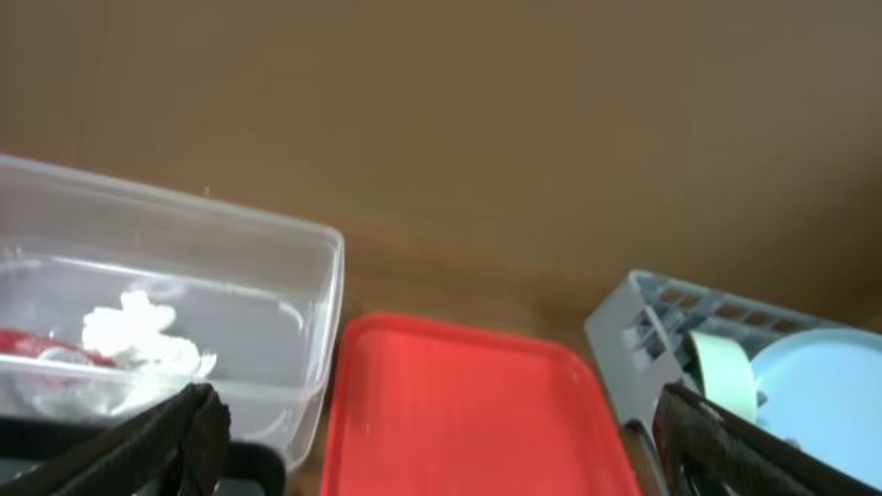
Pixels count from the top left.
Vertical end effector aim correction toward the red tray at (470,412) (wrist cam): down
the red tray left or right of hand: right
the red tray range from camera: 45 centimetres
